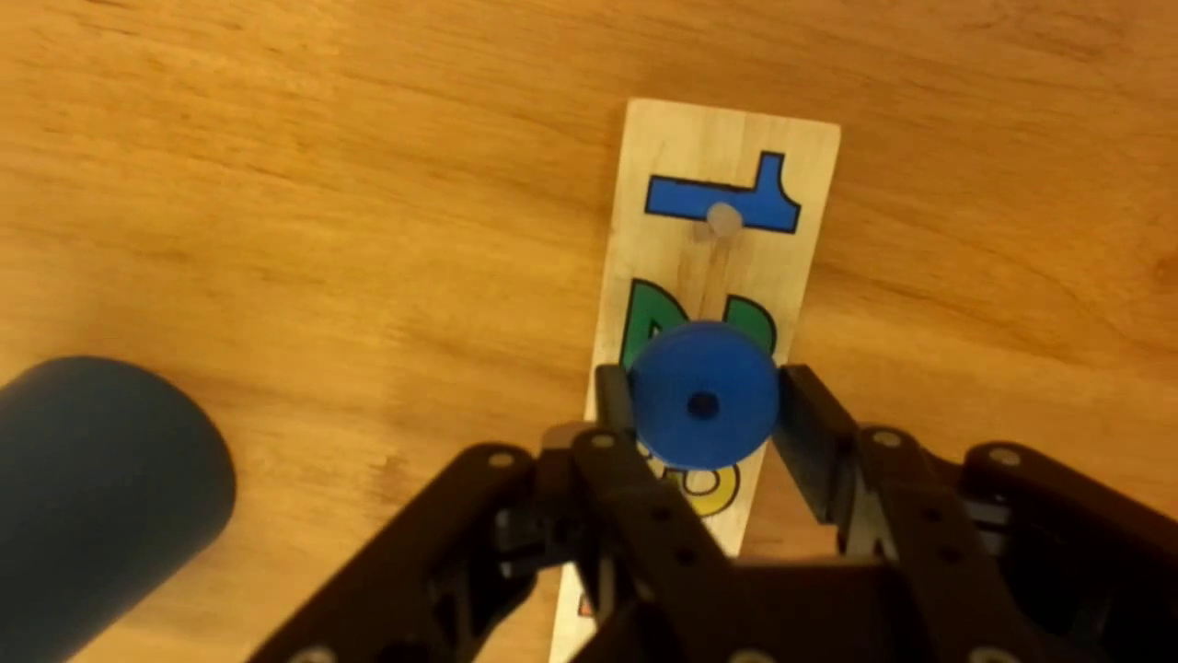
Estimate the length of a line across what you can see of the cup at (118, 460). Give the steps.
True size ~ 7.3 cm
Edge pixels: (118, 361), (118, 618)
Size in the image = 618 - 361 = 257 px
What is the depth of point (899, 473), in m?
0.114
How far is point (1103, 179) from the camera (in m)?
0.178
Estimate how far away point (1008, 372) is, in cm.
19.7
